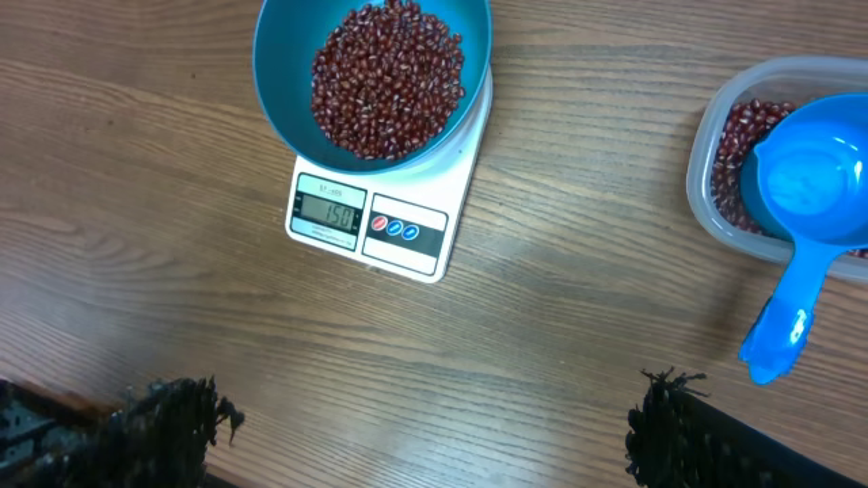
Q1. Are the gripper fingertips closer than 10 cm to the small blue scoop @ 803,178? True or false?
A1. False.

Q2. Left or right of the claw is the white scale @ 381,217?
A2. Left.

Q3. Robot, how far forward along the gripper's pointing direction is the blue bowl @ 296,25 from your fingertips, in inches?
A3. 12 in.

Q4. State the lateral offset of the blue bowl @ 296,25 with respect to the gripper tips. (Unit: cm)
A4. Left 10 cm.

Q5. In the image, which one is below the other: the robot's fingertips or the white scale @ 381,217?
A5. The robot's fingertips.

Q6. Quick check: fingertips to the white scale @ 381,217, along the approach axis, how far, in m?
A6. 0.28 m.

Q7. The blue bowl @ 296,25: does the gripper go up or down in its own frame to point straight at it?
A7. Up.

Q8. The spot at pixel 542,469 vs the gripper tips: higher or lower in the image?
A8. Lower.

